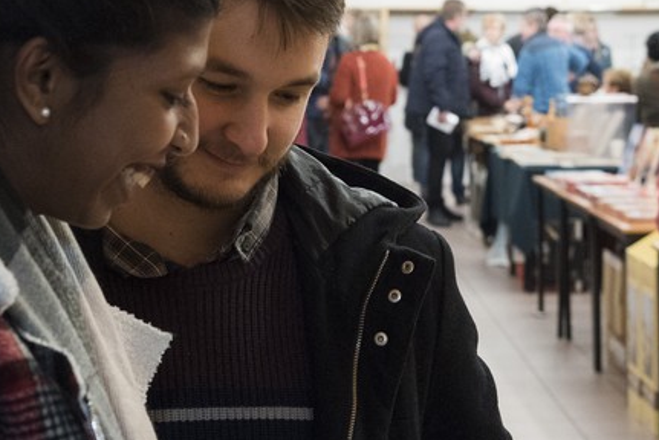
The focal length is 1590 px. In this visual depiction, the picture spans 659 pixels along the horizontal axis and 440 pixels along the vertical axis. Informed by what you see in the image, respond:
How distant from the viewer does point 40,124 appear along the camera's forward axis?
0.98 meters

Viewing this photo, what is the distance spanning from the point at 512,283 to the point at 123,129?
10.0 metres

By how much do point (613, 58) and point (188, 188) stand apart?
17047mm

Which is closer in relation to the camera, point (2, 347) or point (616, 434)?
point (2, 347)

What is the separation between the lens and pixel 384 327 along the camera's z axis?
1519 millimetres

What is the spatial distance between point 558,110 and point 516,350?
3.15 meters

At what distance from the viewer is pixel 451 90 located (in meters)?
13.8

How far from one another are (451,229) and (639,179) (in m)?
4.91

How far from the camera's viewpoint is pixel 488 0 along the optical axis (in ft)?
59.3

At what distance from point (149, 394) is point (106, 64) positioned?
1.94 feet

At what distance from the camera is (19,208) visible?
1.00 meters

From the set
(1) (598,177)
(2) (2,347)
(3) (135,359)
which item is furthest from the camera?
(1) (598,177)

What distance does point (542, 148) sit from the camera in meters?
11.4

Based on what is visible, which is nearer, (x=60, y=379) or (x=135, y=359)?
(x=60, y=379)

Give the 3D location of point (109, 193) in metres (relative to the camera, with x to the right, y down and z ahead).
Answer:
(-0.14, -0.02, 1.03)

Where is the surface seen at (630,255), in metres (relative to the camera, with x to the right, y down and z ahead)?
(1.30, 0.16, 6.96)

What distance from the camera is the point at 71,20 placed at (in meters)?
0.96

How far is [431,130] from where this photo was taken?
1392 cm

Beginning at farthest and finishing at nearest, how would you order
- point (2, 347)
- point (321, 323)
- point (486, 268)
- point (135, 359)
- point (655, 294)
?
point (486, 268), point (655, 294), point (321, 323), point (135, 359), point (2, 347)

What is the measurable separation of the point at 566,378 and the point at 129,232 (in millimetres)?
6575

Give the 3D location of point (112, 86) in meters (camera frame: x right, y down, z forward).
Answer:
(-0.14, -0.08, 0.99)

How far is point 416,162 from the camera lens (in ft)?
46.8

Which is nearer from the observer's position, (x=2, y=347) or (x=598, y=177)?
(x=2, y=347)
